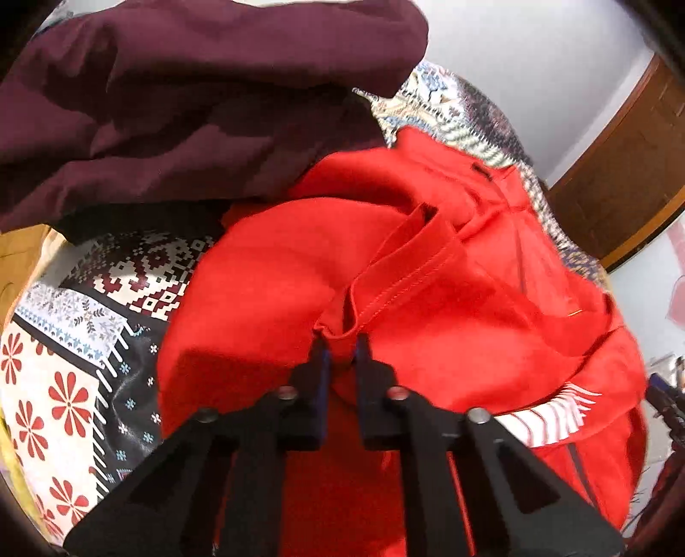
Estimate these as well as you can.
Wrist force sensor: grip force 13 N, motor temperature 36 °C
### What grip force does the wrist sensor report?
The grip force is 13 N.

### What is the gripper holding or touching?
A fold of red fabric

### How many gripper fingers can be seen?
Two gripper fingers can be seen.

### distance from camera to point 403,210? Roughly is fine. Say it as you would aloud.
thirteen centimetres

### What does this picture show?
A black two-fingered gripper is at a crumpled red garment lying on patterned fabric, with a dark maroon cloth beside it.

### does the point located at 397,279 exceed 6 centimetres in distance from the camera
True or false?
true

### Give me the depth of the red jacket located at 428,309. Roughly is fine. Say it as you would aloud.
thirteen centimetres

### I need to know if point 168,253 is closer than 7 centimetres to the camera. True or false?
false

